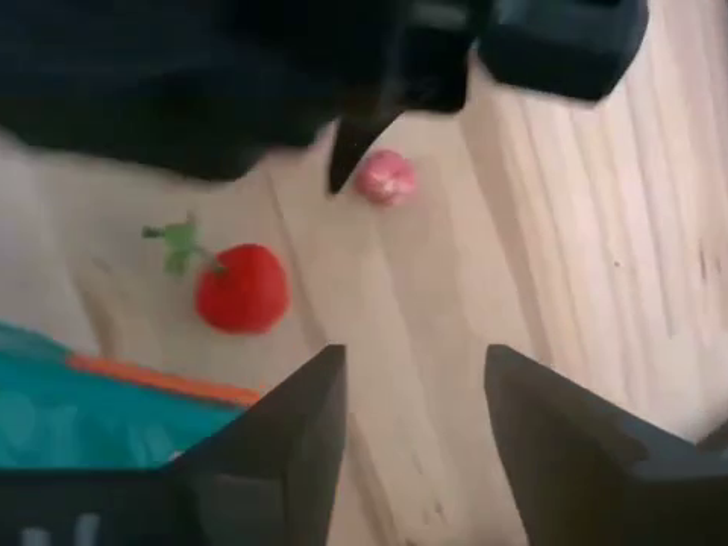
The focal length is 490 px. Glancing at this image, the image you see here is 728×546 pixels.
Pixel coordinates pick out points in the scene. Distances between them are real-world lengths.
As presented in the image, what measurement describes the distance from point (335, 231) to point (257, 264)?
5.3 centimetres

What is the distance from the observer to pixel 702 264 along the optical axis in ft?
1.222

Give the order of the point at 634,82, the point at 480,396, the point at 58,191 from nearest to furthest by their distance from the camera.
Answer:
the point at 58,191, the point at 480,396, the point at 634,82

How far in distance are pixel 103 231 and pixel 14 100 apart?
0.156 m

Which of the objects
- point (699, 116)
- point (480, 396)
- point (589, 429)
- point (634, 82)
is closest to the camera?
point (589, 429)

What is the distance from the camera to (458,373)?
0.283 metres

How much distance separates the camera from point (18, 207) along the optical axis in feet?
0.643

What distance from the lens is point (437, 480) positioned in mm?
280

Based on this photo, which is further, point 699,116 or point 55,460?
point 699,116

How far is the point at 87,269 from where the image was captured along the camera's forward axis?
20.6 cm

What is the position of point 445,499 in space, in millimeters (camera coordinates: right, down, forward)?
(47, 132, 282)

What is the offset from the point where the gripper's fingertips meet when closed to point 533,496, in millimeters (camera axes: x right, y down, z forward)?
(15, 18, -28)

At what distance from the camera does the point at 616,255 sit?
0.333 m

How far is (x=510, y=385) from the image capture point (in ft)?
0.289

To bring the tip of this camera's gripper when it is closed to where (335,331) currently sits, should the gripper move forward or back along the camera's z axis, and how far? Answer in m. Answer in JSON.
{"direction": "forward", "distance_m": 0.143}

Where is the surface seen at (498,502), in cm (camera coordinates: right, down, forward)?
(8.3, 14.2, 29.8)

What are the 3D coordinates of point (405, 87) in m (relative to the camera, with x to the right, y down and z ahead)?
(0.010, -0.042, 0.111)

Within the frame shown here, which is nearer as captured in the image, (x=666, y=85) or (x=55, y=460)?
(x=55, y=460)

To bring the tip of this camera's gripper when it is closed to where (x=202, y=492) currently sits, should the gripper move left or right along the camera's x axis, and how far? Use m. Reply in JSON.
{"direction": "left", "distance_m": 0.025}

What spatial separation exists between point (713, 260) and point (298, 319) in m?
0.339

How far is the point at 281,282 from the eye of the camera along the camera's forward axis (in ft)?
0.713

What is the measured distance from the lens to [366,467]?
26.1 centimetres

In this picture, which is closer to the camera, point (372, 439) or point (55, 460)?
point (55, 460)

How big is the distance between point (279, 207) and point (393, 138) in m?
0.073

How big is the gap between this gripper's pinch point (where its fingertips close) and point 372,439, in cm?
16.9

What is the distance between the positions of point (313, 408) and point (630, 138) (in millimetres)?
344

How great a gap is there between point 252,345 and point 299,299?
0.102 feet
